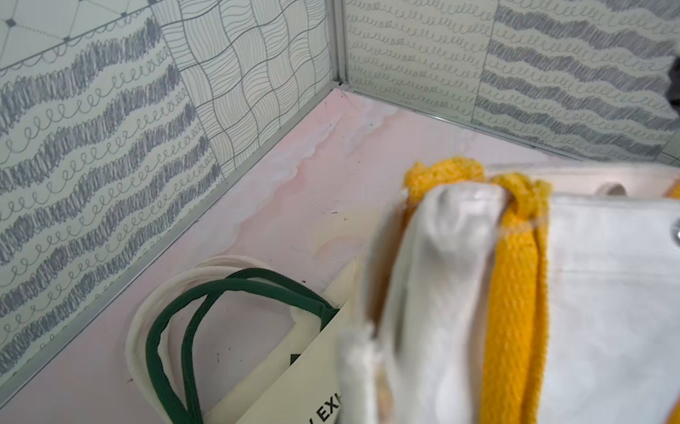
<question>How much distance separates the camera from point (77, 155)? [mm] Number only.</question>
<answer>433</answer>
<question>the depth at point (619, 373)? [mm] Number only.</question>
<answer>97</answer>
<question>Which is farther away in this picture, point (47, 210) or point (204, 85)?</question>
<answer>point (204, 85)</answer>
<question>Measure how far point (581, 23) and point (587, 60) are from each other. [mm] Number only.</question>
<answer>62</answer>
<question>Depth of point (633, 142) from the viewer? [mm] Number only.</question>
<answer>588</answer>
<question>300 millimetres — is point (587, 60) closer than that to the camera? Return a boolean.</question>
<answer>False</answer>
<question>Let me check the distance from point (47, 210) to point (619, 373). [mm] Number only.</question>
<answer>536</answer>
